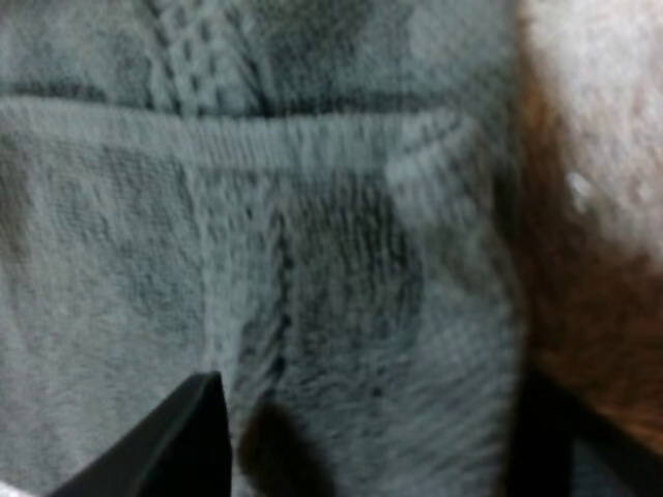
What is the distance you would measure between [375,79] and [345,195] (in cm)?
2.0

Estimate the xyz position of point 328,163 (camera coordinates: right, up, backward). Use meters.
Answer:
(-0.002, 0.016, -0.108)

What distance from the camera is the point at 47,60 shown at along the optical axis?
0.139 meters

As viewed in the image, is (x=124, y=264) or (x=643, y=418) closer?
(x=643, y=418)

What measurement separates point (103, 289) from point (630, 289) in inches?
4.55

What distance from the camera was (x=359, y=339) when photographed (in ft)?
0.376

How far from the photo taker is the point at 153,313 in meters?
0.148

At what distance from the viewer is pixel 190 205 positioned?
129mm

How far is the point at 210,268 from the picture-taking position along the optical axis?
0.131 metres

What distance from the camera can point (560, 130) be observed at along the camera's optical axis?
0.318 ft

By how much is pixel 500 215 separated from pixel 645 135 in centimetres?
2.4

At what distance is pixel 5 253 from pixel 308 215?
9.7 cm

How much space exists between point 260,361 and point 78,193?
0.198 feet

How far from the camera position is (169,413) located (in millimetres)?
95

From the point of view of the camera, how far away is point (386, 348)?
11.2cm

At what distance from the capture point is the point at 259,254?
4.68 inches

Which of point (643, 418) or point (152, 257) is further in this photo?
point (152, 257)

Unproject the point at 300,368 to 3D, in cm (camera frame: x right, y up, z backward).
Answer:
(-0.7, -2.1, -12.0)

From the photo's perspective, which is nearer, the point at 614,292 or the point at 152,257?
the point at 614,292

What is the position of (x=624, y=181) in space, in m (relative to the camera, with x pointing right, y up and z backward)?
(0.042, 0.011, -0.094)
